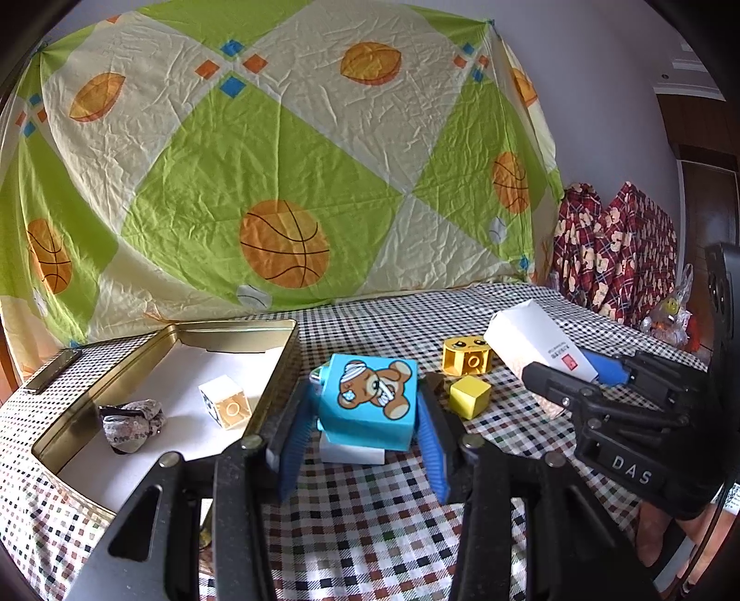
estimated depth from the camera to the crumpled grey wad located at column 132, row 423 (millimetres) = 166
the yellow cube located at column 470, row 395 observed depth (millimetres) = 220
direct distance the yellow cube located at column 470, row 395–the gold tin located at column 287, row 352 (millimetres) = 174
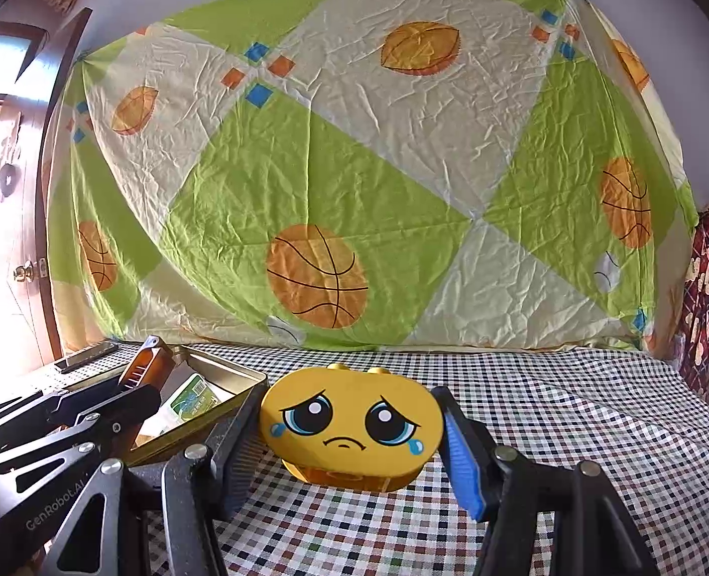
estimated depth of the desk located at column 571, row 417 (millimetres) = 258
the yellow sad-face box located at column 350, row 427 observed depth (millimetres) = 91
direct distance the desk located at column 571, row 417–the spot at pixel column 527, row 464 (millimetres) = 292
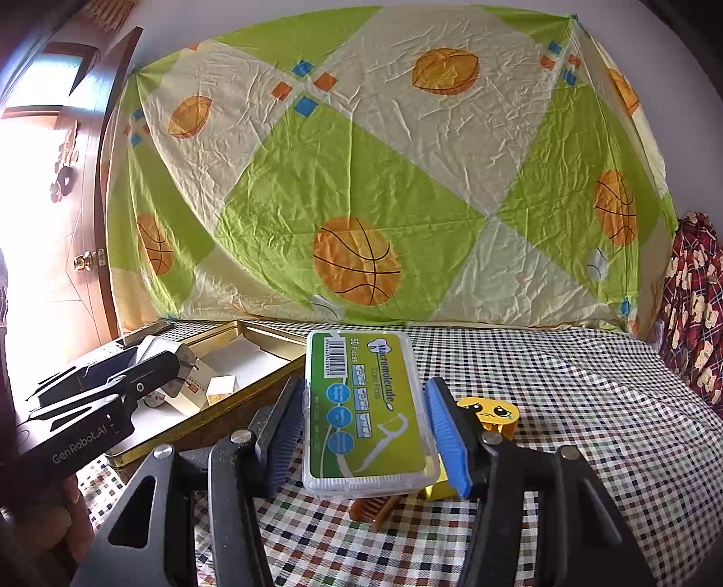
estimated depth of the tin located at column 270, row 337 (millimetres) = 402
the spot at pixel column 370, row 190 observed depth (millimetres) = 439
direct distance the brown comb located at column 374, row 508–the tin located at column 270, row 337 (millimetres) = 304
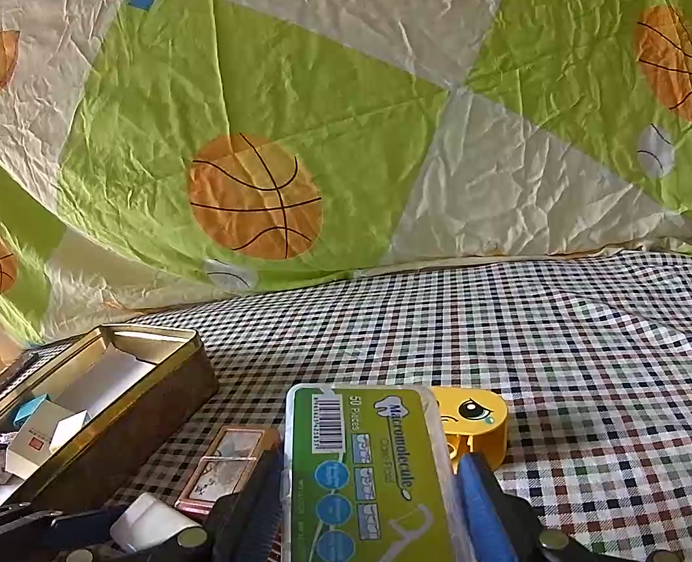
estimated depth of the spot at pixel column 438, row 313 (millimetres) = 364
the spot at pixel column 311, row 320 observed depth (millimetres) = 406
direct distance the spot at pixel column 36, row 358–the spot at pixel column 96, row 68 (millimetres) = 458
